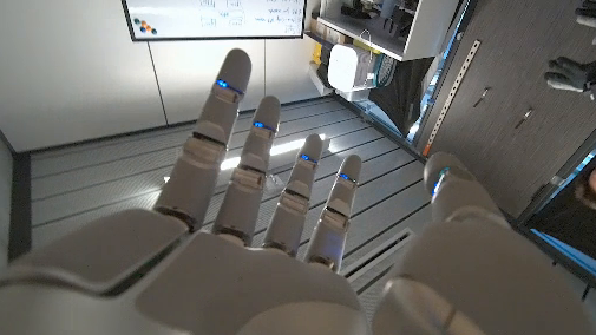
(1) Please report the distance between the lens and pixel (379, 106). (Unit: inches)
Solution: Approximately 99.3 in.
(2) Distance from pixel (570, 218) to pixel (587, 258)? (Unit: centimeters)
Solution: Approximately 25.5 cm.
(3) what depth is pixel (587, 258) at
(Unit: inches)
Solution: Approximately 56.6 in.
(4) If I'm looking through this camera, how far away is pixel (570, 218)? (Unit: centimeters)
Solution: Approximately 146.8 cm.
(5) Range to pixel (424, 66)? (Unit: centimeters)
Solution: Approximately 208.9 cm.
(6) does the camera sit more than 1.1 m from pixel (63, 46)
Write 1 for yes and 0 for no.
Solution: 1
